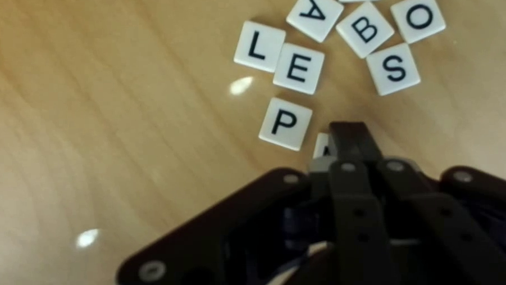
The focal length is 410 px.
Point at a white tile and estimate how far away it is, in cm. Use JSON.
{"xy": [314, 14], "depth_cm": 17.7}
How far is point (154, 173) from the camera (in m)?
0.179
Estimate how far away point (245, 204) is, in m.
0.108
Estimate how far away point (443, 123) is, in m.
0.181
